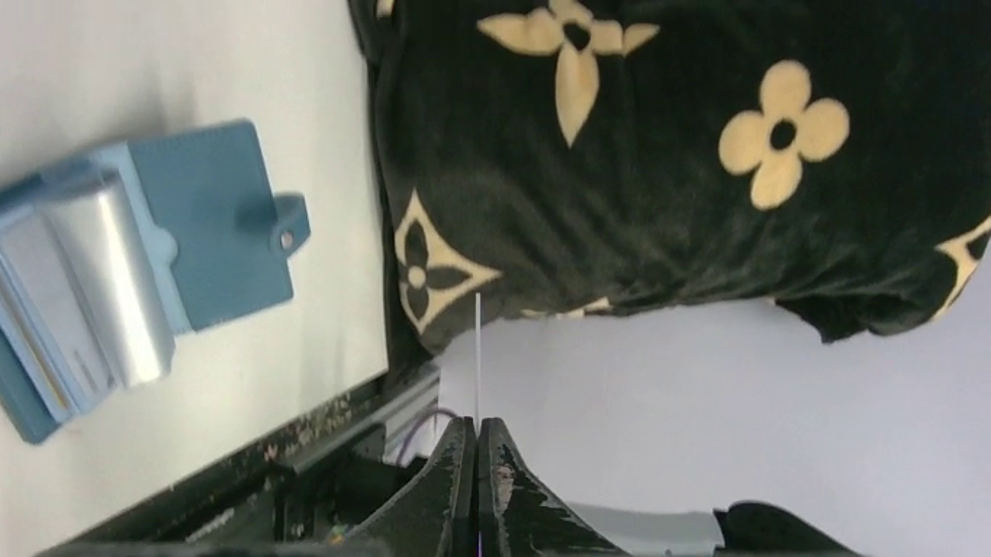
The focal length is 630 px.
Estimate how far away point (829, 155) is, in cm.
52.3
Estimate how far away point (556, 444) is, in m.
0.860
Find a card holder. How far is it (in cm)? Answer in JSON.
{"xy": [131, 247], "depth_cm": 27.4}
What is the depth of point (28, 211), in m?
0.239
